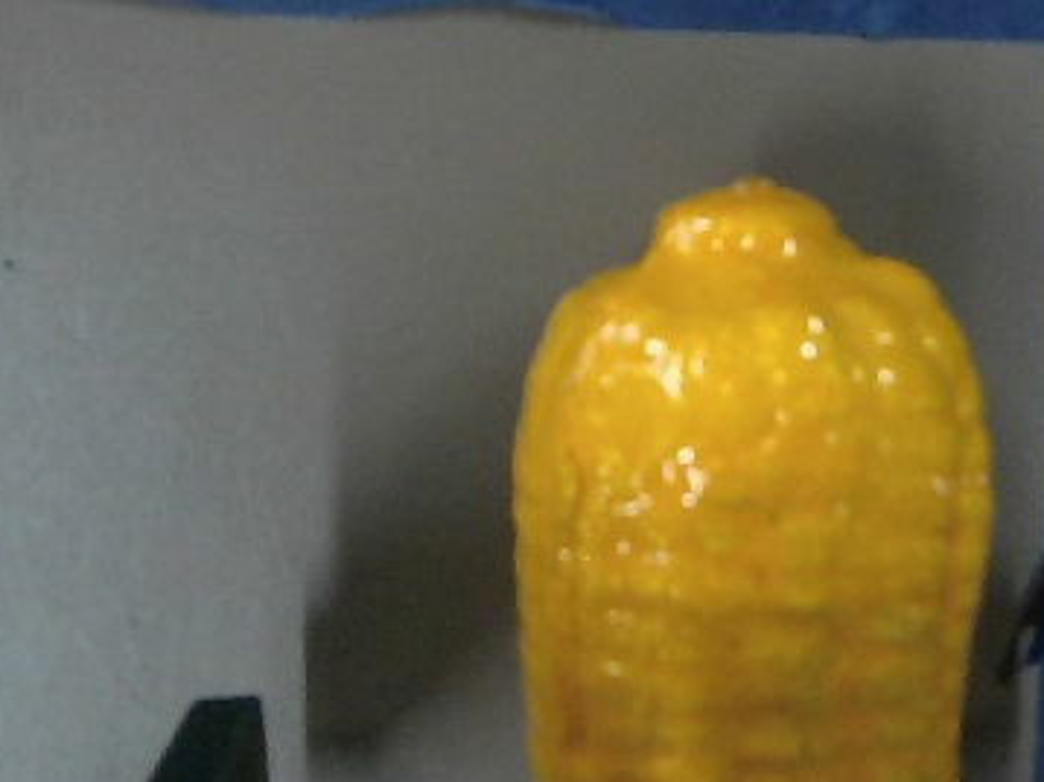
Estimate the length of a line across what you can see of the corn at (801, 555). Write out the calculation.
Actual span ≈ 4.3 cm
Edge pixels: (517, 555), (987, 555)
Span in pixels = 987 − 517 = 470 px
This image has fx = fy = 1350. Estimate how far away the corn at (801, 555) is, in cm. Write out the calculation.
Depth = focal length × actual span / span in pixels = 1350 × 4.3 / 470 = 12.4 cm
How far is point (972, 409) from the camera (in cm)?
12.0
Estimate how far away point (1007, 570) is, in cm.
14.9
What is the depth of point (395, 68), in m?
0.146
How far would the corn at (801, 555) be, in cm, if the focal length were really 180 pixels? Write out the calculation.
Depth = focal length × actual span / span in pixels = 180 × 4.3 / 470 = 1.6 cm
